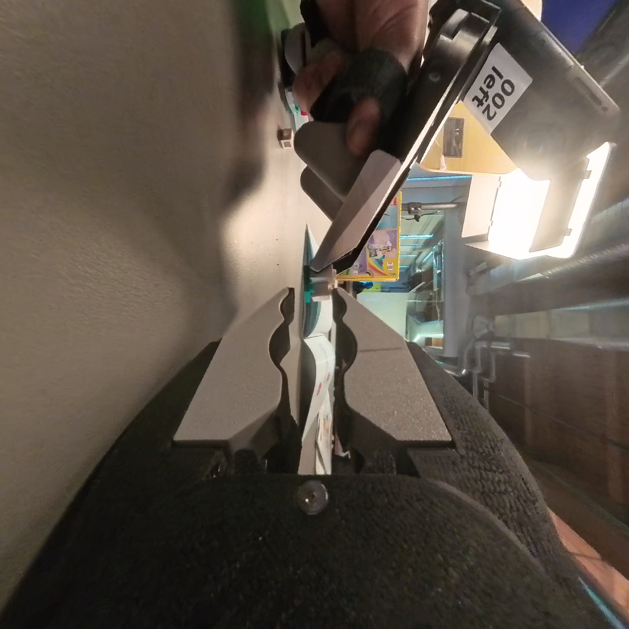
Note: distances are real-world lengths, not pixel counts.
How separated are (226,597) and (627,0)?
216.7cm

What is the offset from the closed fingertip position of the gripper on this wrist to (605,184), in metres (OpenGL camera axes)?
(2.780, 1.227, -2.367)

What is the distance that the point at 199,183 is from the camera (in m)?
0.099

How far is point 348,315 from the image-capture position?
10.9 cm

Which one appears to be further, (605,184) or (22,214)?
(605,184)

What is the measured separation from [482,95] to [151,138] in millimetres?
202

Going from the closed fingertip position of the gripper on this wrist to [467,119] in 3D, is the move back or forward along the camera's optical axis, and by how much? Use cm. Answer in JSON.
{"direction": "forward", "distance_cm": 34.3}

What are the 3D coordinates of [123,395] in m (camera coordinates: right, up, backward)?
(-0.050, -0.021, -0.070)

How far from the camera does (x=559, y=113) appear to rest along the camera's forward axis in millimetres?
144

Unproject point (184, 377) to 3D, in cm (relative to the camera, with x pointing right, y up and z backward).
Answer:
(-4.0, -2.0, -8.1)

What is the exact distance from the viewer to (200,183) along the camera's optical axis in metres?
0.100

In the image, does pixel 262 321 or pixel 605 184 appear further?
pixel 605 184

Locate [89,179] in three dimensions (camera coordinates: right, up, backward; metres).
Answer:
(-0.050, 0.030, -0.059)

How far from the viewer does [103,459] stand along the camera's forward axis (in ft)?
0.212

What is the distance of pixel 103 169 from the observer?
0.062 metres

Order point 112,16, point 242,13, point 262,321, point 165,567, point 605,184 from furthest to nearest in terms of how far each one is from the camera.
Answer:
point 605,184 → point 242,13 → point 262,321 → point 112,16 → point 165,567

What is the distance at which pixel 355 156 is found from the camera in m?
0.137

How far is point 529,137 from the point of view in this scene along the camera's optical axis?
16.2cm

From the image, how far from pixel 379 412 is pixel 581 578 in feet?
12.359

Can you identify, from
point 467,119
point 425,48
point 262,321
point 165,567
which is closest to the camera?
point 165,567

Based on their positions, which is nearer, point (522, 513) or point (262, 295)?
point (522, 513)

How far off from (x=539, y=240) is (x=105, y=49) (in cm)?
68.6

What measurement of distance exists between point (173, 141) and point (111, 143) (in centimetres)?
2.5

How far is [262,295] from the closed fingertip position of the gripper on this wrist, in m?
0.035

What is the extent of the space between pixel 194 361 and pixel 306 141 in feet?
0.408

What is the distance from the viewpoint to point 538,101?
14.8cm

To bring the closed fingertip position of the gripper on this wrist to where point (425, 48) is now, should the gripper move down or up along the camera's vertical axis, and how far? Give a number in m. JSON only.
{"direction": "up", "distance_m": 0.142}
